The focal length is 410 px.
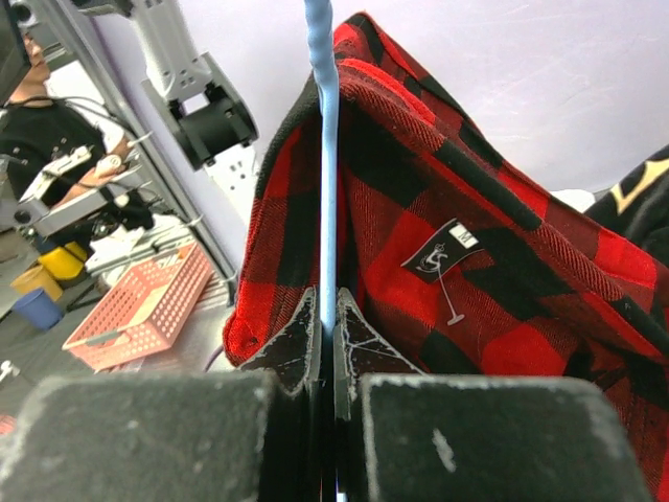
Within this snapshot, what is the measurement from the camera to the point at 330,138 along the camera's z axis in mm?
115

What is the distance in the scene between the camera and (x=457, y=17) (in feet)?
2.032

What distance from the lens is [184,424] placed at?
3.2cm

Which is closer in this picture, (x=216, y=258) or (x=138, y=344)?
(x=138, y=344)

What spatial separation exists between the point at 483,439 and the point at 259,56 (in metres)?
0.703

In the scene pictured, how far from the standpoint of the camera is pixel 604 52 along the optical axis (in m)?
0.641

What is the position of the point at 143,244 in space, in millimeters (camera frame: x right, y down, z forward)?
(-610, -26, 1301)

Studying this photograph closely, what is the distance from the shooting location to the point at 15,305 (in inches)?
129.03

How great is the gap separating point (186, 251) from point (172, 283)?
16.7cm

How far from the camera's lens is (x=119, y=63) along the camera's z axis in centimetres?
64.3

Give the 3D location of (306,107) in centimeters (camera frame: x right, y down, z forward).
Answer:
(-0.8, -4.4, 12.2)

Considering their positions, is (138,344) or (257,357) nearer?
(257,357)

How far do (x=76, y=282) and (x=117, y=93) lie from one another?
367.6cm

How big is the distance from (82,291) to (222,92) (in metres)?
3.713

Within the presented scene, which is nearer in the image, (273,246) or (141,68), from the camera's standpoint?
(273,246)

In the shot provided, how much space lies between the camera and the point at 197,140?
0.457m

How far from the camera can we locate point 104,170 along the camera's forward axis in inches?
28.61
